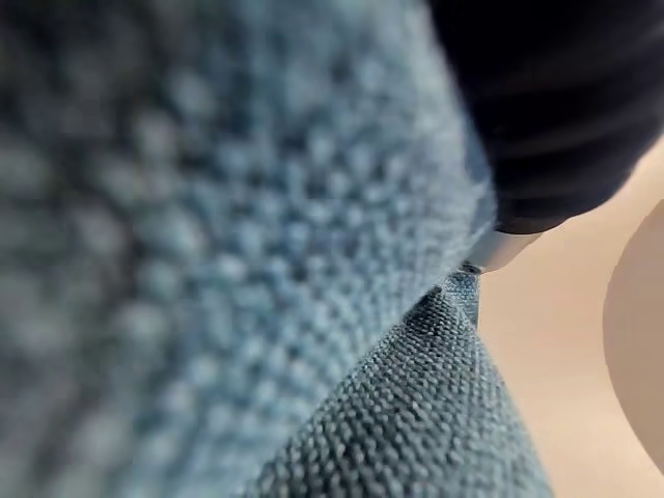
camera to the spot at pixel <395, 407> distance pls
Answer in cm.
6.5 cm.
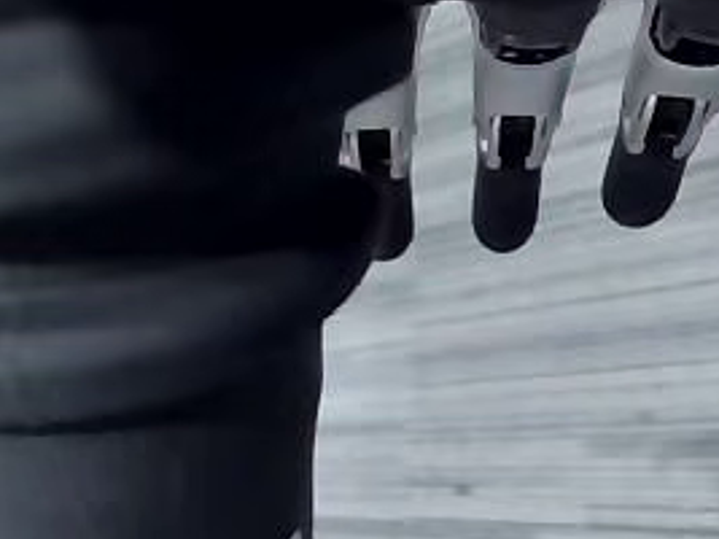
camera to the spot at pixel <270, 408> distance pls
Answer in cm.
7.4 cm.
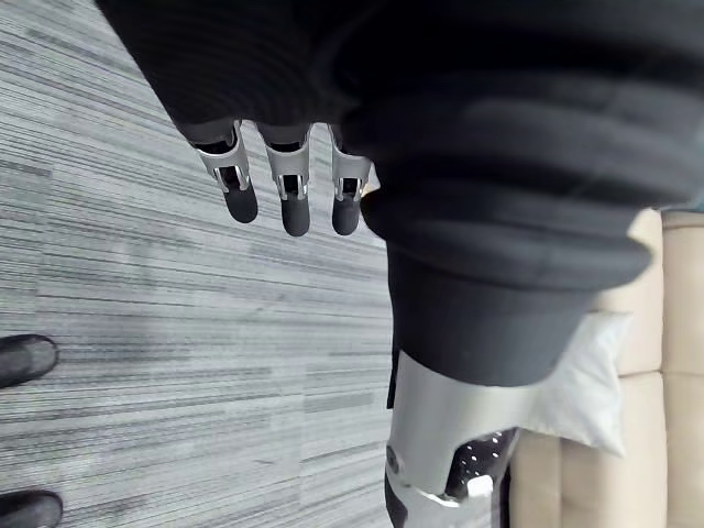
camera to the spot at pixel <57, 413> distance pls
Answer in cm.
47.5 cm.
